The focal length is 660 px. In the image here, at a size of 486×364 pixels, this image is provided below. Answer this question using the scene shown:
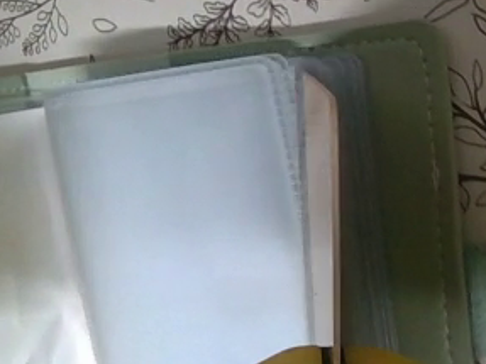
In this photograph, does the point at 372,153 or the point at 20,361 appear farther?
the point at 20,361

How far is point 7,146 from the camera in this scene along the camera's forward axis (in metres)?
0.172

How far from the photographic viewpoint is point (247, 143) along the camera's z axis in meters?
0.136

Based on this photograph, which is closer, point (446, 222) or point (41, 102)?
point (446, 222)

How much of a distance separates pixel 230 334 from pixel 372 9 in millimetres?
76

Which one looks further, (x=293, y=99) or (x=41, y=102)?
(x=41, y=102)

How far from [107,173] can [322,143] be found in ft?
0.190

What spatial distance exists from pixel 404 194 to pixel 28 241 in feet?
0.329

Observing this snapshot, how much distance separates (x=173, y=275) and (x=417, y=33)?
0.250ft

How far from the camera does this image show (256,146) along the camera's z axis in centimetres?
13.5

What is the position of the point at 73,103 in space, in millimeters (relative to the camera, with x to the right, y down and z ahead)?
(-38, -18, 157)

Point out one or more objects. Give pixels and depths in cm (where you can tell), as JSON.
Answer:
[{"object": "thin credit card", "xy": [322, 215]}, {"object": "card holder", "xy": [415, 165], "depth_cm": 11.9}]

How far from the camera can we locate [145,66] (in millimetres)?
147

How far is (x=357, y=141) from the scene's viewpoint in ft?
0.404

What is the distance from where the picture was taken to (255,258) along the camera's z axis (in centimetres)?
14.1

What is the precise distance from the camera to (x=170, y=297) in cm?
15.4

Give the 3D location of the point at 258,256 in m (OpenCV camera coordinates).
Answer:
(0.004, 0.015, 0.140)

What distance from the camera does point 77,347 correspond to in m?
0.176
